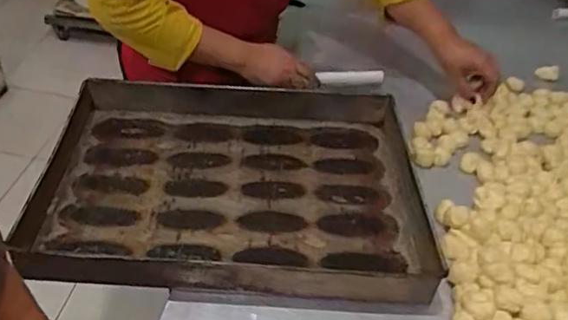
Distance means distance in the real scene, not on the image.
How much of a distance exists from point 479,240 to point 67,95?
245.0 centimetres

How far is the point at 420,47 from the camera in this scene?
1.061 m

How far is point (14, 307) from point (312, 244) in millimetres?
442

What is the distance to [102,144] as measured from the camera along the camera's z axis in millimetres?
870

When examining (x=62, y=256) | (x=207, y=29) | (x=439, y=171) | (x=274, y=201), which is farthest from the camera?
(x=207, y=29)

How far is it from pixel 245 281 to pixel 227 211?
0.494 feet

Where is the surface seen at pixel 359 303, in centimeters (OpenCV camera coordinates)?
(8.8, 16.8, 68.1)

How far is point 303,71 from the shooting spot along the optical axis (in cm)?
96.3

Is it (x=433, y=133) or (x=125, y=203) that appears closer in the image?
(x=125, y=203)

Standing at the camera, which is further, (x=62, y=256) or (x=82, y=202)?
(x=82, y=202)

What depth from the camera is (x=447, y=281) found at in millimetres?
719

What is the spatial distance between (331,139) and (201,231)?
0.301 metres

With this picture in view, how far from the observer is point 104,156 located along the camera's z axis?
856 millimetres

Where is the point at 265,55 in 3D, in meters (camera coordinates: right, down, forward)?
(-0.032, -0.182, 0.961)

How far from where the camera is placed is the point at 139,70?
3.629ft

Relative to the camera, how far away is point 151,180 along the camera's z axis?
81.4 cm

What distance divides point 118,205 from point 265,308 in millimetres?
257

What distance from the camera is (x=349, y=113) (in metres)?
0.939

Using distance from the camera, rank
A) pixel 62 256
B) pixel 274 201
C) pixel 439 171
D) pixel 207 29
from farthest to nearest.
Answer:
pixel 207 29 > pixel 439 171 > pixel 274 201 > pixel 62 256

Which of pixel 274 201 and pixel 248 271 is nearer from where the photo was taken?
pixel 248 271

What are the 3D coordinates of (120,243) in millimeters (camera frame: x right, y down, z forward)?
(-215, 109, 727)

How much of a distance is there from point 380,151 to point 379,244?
7.70 inches

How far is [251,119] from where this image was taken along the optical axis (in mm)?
945
